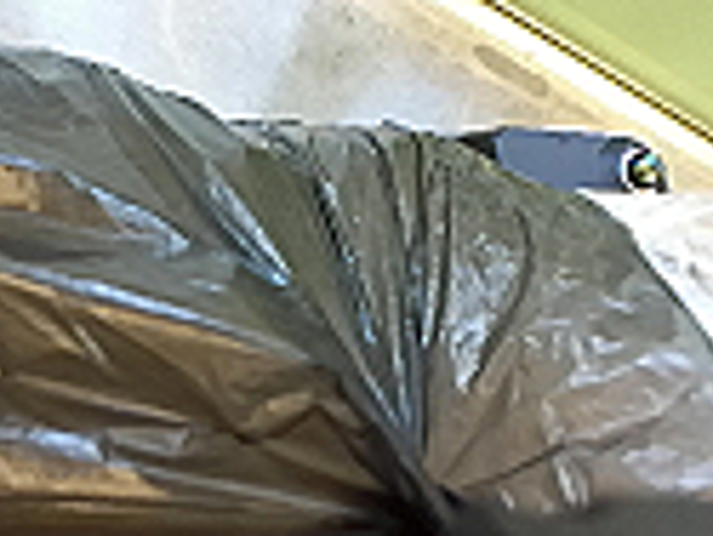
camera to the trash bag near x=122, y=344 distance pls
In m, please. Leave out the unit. 0.119
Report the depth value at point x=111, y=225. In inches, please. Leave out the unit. 4.8
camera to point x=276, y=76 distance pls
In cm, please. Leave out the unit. 79.7
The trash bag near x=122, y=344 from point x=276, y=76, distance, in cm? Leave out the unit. 75.1
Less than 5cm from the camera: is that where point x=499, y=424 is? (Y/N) N
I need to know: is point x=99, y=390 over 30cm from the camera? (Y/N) N
